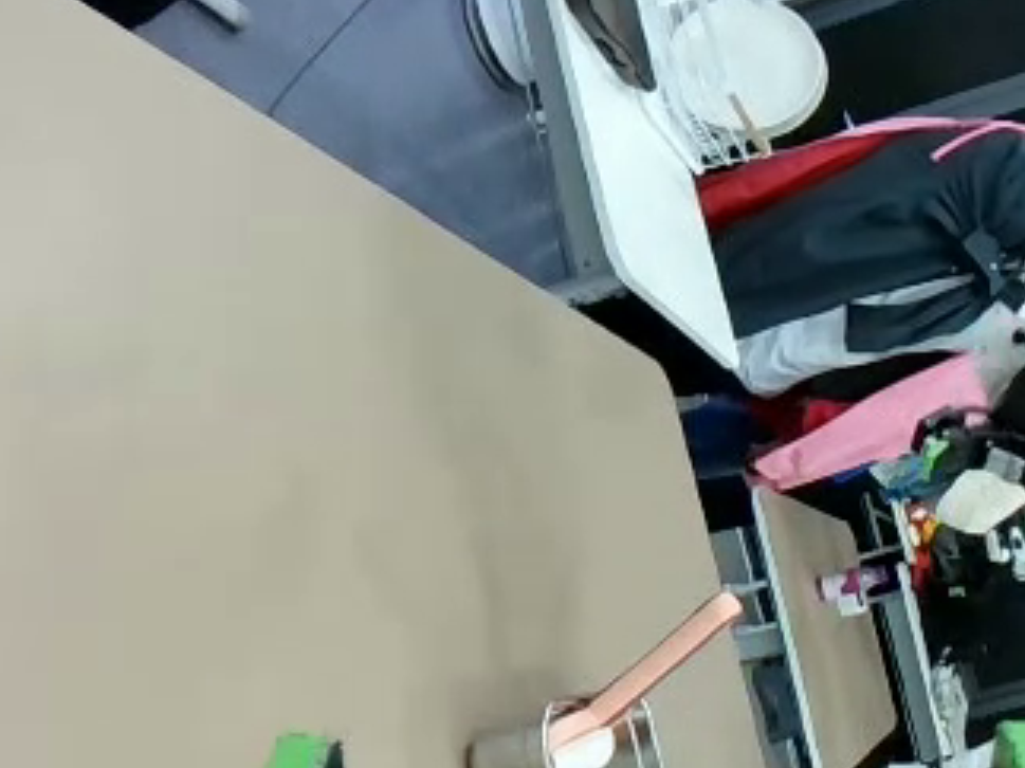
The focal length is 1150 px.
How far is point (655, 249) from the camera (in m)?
1.499
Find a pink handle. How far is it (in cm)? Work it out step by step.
Pixel: (633, 687)
Edge pixels: (551, 748), (737, 600)
Apparent span = √((737 − 551)² + (748 − 600)²) = 238 px
Physical span ≈ 13.5 cm
Distance = focal length × physical span / apparent span = 1150 × 13.5 / 238 = 65.2 cm
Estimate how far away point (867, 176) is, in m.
2.084
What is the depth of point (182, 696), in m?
0.427
